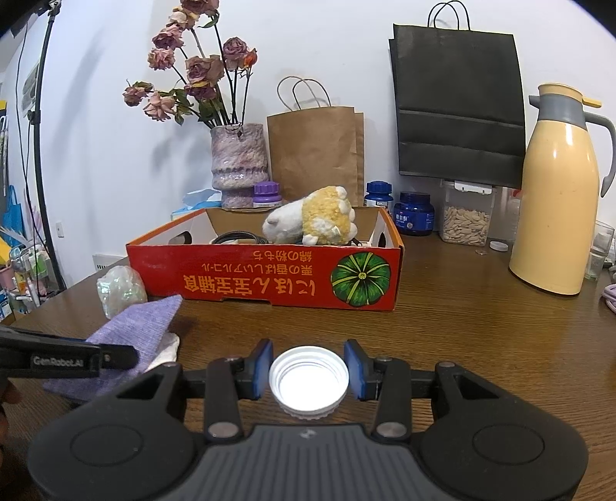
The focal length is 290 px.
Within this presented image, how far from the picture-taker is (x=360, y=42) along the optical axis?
19.07 inches

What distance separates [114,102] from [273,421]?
117.5 centimetres

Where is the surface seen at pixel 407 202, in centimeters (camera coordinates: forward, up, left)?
(55.8, 15.9, -20.6)

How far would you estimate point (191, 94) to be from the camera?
45.7cm

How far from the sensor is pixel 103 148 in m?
0.822

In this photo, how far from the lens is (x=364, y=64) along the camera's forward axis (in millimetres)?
509

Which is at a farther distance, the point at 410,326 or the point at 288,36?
the point at 288,36

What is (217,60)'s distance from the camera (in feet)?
1.368

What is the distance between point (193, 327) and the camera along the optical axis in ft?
0.891

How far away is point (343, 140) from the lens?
0.539 metres

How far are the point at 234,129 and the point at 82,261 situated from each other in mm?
1194

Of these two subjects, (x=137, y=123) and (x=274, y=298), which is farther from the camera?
(x=137, y=123)

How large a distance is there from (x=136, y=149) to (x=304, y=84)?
623mm

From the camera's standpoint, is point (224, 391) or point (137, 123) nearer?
point (224, 391)

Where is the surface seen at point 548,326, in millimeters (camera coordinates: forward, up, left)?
(241, -56, -276)

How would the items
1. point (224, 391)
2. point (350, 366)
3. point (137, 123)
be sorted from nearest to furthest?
point (224, 391) → point (350, 366) → point (137, 123)

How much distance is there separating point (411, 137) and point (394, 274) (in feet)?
1.089

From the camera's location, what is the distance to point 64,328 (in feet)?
0.850

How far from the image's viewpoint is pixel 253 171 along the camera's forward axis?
593 mm

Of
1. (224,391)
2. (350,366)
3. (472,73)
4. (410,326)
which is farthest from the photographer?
(472,73)

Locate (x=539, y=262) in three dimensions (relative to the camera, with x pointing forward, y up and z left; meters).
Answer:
(0.315, 0.024, -0.333)

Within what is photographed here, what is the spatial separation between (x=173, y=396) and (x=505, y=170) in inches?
22.76

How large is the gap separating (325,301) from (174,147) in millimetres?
745
